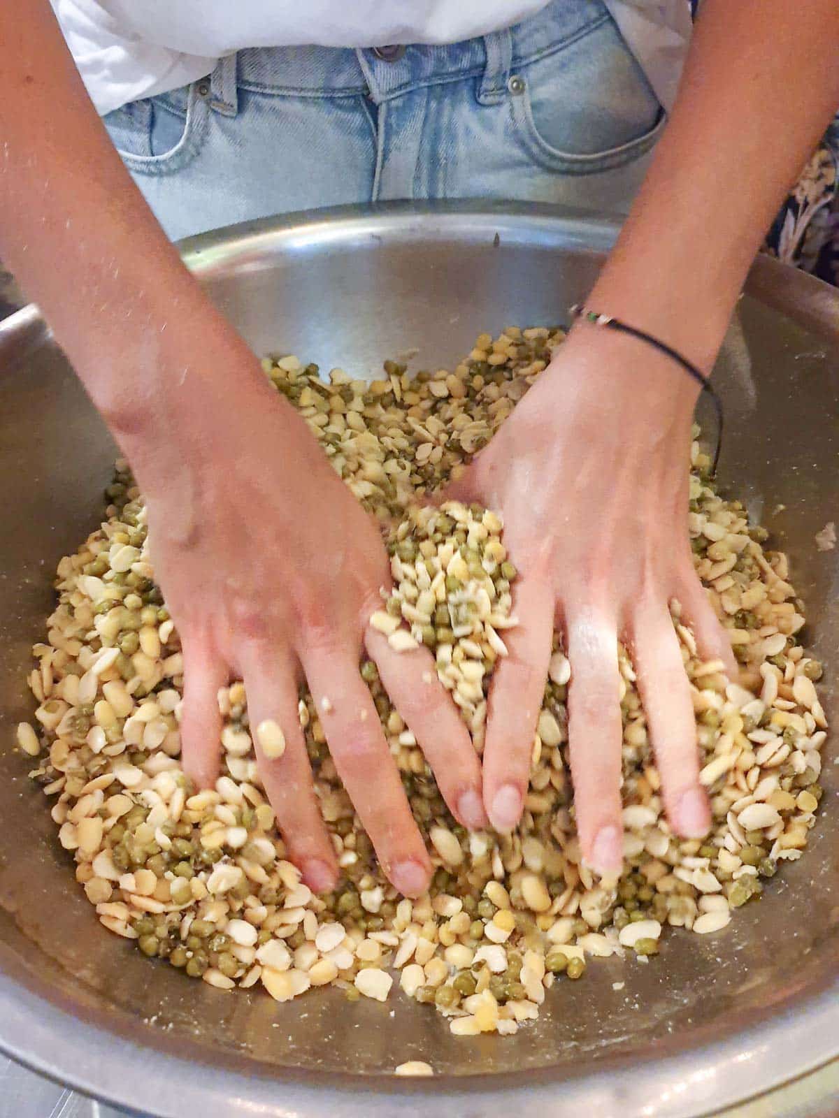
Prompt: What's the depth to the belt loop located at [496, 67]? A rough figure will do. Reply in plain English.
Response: I'd say 77 centimeters.

